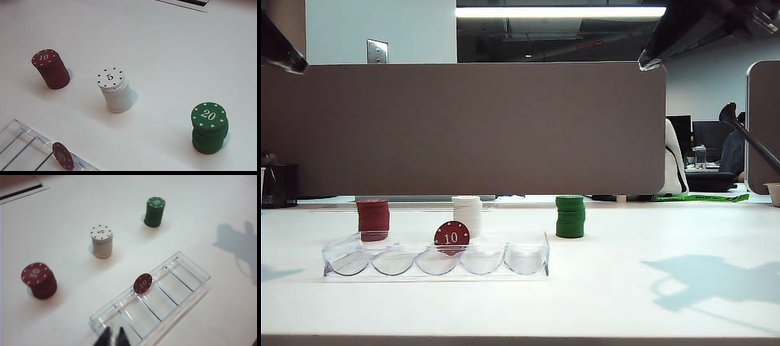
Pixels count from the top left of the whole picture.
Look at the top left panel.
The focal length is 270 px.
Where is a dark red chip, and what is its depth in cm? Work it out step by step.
Position in the image: (62, 155)
Endpoints: (54, 143), (71, 169)
Size in pixels = √((71 − 54)² + (169 − 143)²) = 31 px
True size ≈ 3.9 cm
Depth = focal length × true size / size in pixels = 270 × 3.9 / 31 = 34.0 cm
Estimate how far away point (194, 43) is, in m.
0.465
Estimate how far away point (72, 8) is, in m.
0.592
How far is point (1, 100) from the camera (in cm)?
44.9
